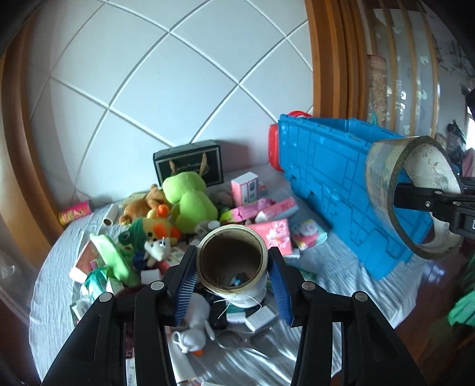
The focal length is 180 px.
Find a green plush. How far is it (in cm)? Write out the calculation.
Pixel: (190, 198)
Opposite edges: (171, 209), (205, 194)
Size in pixels = sqrt((205 - 171)^2 + (209 - 194)^2) = 37 px
Physical size: about 11.7 cm
Depth = focal length * physical size / size in pixels = 180 * 11.7 / 37 = 56.9 cm
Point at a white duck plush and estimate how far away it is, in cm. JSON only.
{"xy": [193, 338], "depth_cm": 25.2}
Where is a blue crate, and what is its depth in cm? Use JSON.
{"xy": [326, 177], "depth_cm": 42.5}
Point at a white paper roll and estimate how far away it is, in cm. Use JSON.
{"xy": [232, 292], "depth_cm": 9.4}
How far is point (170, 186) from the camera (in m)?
0.545
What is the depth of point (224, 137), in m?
0.846
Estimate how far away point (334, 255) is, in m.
0.436
